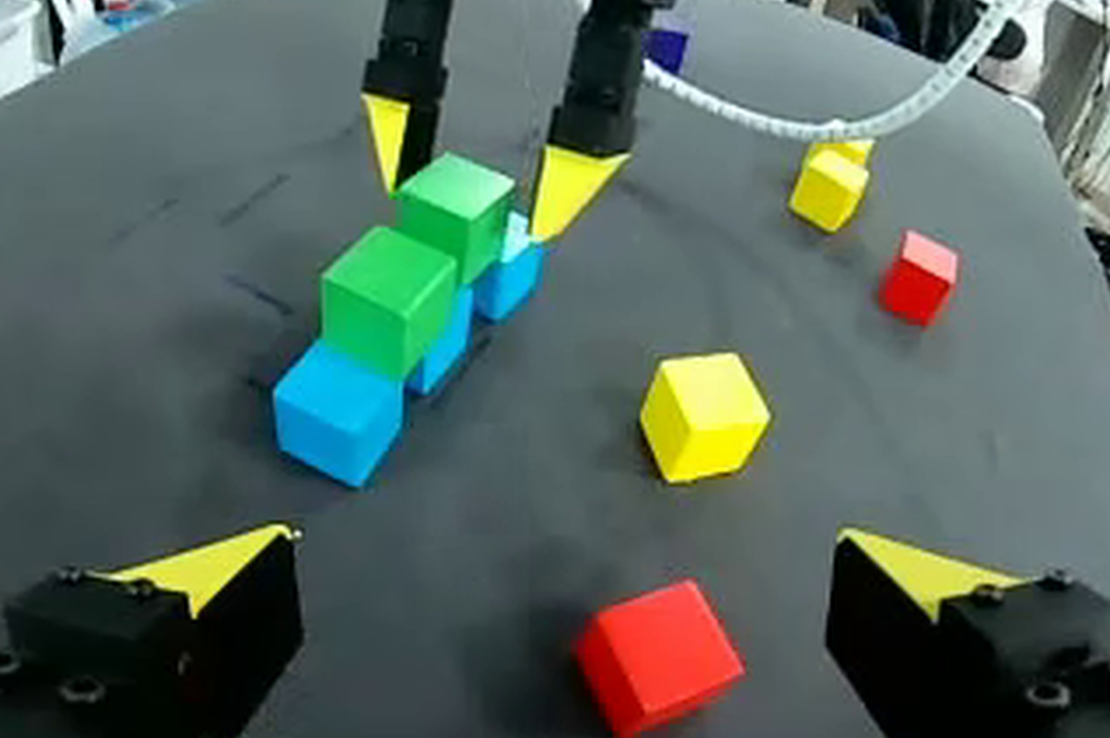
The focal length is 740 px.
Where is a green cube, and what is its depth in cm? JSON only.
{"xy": [383, 299], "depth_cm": 20.6}
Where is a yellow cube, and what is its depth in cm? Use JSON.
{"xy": [705, 414], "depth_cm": 23.1}
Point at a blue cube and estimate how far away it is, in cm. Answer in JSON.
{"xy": [337, 414], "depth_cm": 20.6}
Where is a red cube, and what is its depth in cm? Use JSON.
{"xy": [656, 655], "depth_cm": 16.5}
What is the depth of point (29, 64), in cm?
126.4
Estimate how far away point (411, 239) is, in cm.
24.2
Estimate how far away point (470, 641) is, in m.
0.188
